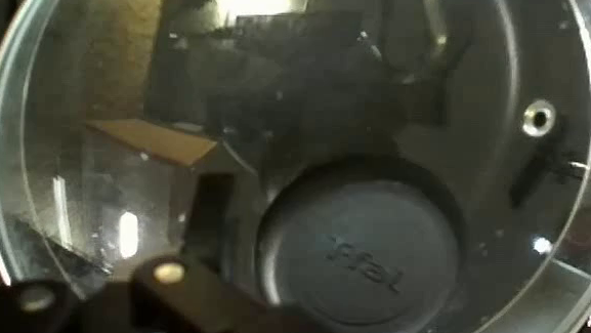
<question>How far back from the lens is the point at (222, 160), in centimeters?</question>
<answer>22.5</answer>
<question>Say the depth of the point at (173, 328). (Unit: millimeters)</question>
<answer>107</answer>
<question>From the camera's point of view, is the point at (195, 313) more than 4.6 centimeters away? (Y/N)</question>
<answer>Y</answer>
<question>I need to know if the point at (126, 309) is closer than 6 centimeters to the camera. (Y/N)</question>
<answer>N</answer>
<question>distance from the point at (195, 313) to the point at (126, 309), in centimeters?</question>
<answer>1.5</answer>
